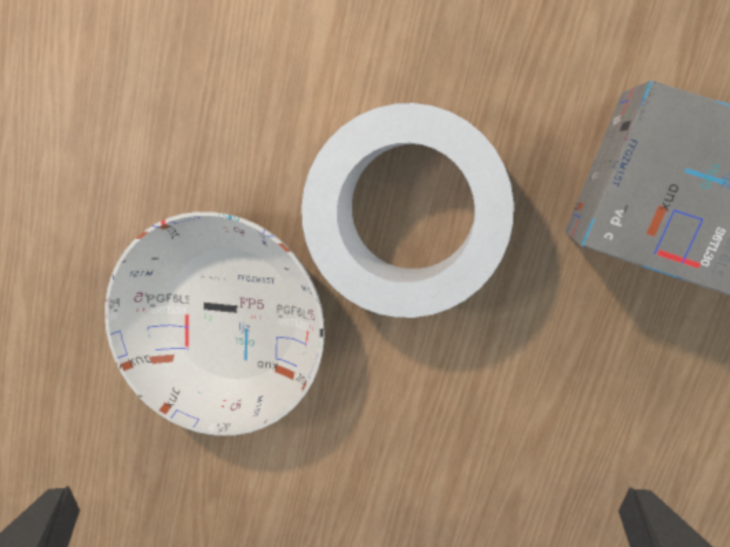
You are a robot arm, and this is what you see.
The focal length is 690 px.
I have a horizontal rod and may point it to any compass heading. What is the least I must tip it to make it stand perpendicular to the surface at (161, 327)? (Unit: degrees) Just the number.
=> 49
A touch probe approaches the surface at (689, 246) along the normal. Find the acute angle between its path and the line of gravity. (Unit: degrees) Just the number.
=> 0
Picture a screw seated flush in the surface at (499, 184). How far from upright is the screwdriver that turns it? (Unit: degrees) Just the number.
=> 0
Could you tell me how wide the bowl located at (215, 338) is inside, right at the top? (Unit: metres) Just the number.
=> 0.137
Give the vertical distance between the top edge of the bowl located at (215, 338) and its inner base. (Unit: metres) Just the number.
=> 0.035
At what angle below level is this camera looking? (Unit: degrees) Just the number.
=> 77
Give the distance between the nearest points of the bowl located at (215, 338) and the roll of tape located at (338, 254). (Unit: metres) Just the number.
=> 0.010
